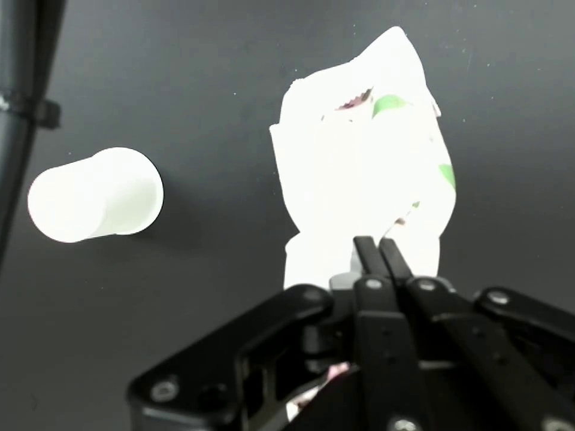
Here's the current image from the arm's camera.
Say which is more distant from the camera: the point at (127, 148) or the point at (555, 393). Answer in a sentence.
The point at (127, 148) is farther.

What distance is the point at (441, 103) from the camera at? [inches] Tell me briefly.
17.3 inches, roughly.

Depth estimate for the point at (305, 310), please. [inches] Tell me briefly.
Approximately 4.5 inches.

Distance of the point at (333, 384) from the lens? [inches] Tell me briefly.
About 3.6 inches from the camera.

